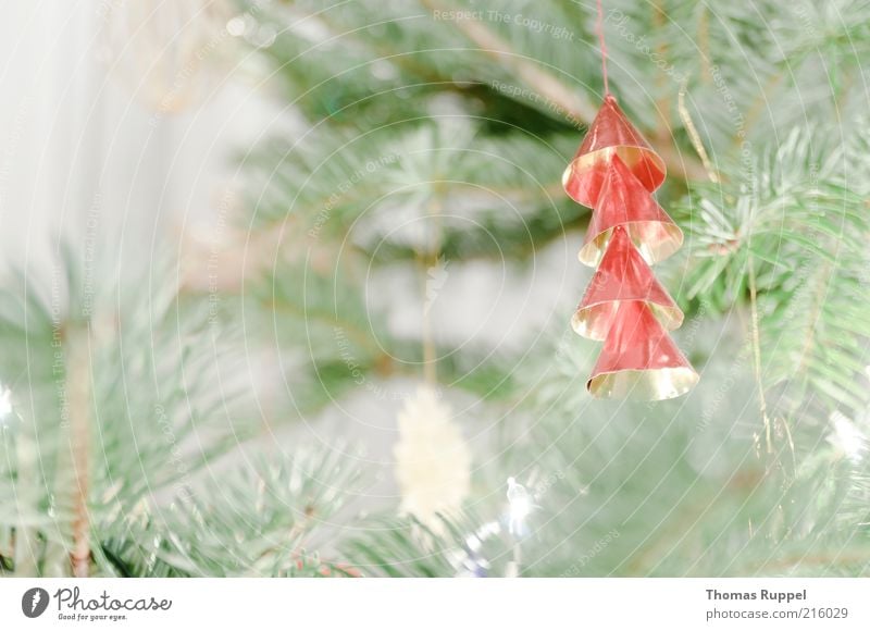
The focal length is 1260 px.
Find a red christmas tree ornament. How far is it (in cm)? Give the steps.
Location: (625, 263)
Edges: (608, 94), (643, 398)
Apparent size = √((643 - 608)² + (398 - 94)²) = 306 px
True size ≈ 8.8 cm
Distance = focal length × true size / apparent size = 1260 × 8.8 / 306 = 36.2 cm
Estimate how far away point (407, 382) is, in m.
0.391
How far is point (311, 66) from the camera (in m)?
0.404
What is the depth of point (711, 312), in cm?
39.1
